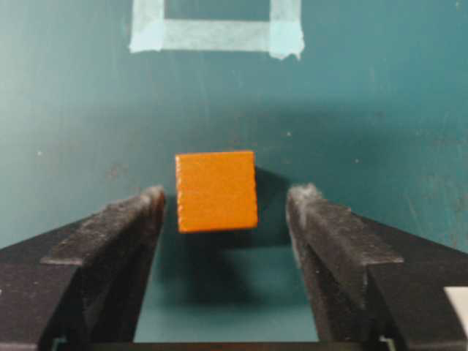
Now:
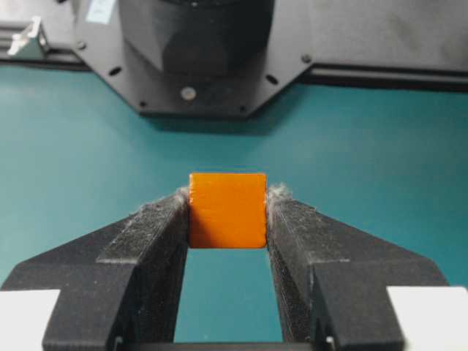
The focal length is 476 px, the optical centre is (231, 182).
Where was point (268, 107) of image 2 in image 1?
out of view
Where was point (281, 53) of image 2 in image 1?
out of view
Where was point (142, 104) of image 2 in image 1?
out of view
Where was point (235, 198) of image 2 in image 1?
moved
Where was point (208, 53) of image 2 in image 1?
out of view
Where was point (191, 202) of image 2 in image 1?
moved
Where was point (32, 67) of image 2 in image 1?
out of view
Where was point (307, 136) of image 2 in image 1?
out of view
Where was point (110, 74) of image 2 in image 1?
out of view
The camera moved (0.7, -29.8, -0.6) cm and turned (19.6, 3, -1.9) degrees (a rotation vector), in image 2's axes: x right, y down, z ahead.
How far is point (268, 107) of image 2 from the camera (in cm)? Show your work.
In image 1: out of view, so can't triangulate
Estimated depth ≈ 37.5 cm
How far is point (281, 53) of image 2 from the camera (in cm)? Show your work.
In image 1: out of view, so can't triangulate
Estimated depth ≈ 36.9 cm
